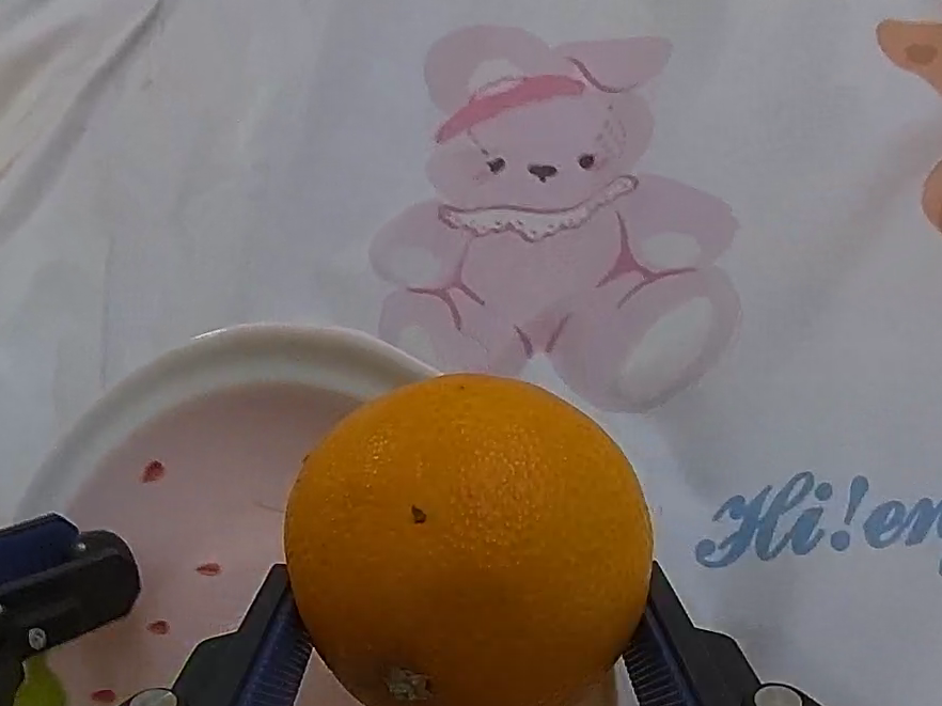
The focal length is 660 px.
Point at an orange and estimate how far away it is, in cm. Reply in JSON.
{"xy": [465, 526], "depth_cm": 9.5}
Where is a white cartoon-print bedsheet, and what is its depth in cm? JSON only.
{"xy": [862, 115], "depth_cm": 15.6}
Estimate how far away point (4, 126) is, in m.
0.296
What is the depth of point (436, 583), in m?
0.093
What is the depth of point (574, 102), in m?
0.197
